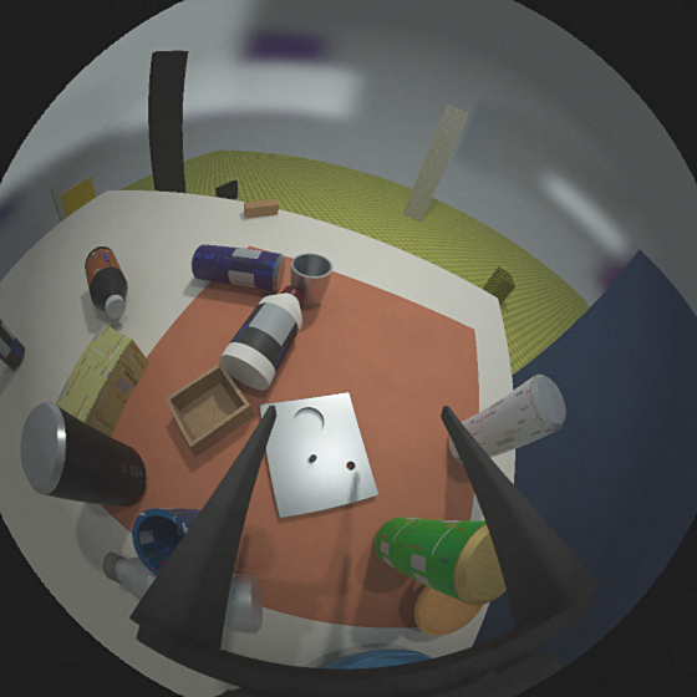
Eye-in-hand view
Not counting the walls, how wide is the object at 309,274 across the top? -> 5 centimeters
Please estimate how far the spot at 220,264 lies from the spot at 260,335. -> 15 centimeters
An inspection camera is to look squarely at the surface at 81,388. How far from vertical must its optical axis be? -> 0 deg
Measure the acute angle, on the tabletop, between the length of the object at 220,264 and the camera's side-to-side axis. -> 4 deg
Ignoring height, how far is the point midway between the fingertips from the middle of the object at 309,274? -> 21 centimeters
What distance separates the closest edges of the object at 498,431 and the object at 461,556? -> 9 centimeters
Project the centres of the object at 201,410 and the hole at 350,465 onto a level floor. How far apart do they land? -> 15 centimeters
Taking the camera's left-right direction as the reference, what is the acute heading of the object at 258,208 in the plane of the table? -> 28 deg
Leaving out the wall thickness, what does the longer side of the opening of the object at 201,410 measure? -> 6 centimeters
